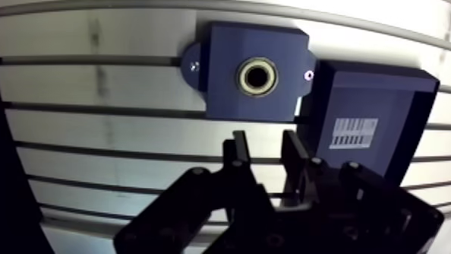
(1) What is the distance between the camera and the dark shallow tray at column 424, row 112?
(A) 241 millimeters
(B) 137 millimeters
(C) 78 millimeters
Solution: (A) 241 millimeters
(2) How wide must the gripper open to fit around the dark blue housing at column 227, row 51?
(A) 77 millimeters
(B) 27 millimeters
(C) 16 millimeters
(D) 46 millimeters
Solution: (A) 77 millimeters
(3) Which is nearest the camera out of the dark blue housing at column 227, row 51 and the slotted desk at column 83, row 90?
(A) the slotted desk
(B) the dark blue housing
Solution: (B) the dark blue housing
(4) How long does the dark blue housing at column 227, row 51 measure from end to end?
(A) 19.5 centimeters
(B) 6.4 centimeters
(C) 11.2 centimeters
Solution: (C) 11.2 centimeters
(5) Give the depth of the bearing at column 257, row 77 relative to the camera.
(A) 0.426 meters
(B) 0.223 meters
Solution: (B) 0.223 meters
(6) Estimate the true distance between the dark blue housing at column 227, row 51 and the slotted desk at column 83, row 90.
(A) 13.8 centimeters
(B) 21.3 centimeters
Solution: (A) 13.8 centimeters
